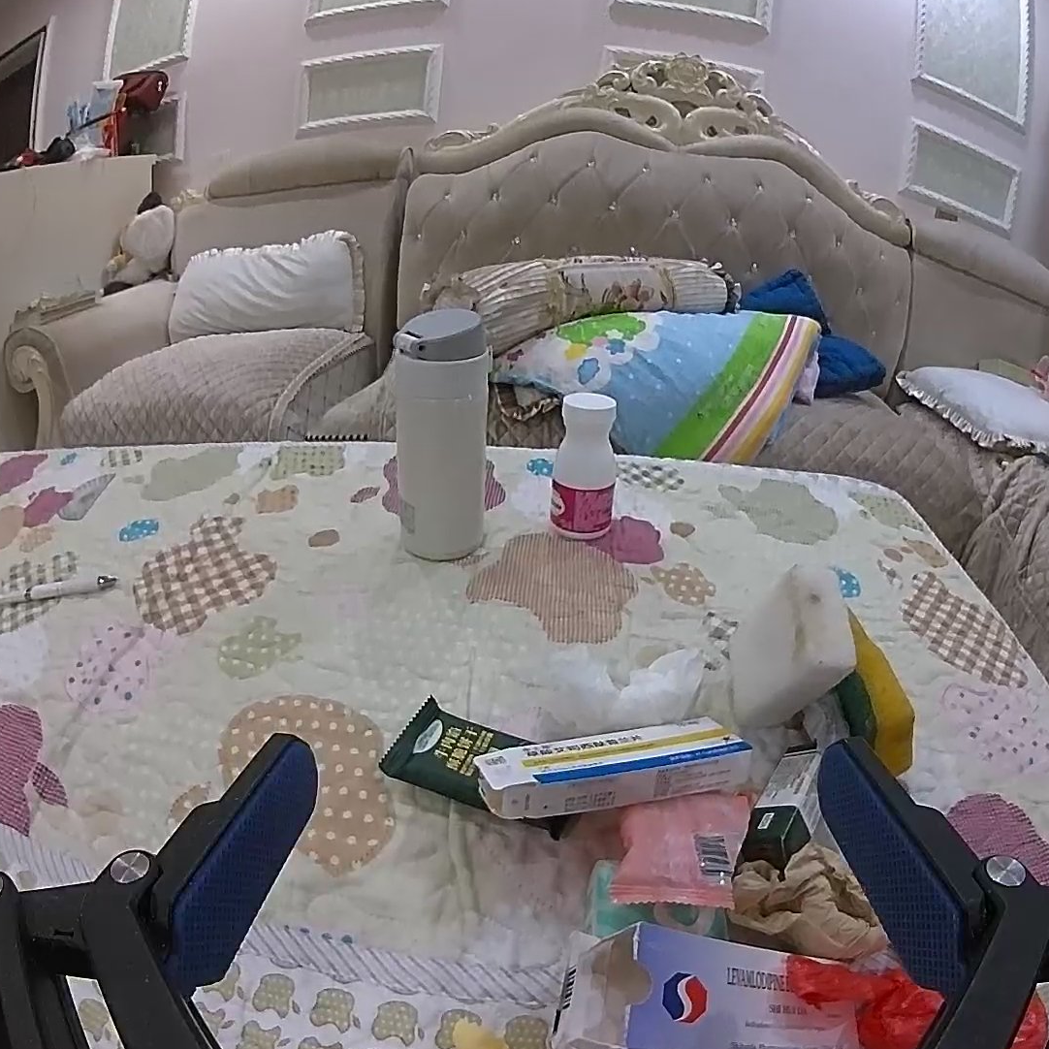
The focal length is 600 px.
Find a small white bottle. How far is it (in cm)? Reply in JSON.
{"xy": [584, 460], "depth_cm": 43.9}
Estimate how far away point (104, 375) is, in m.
1.20
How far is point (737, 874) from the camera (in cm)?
22.0
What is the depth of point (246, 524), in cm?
45.3
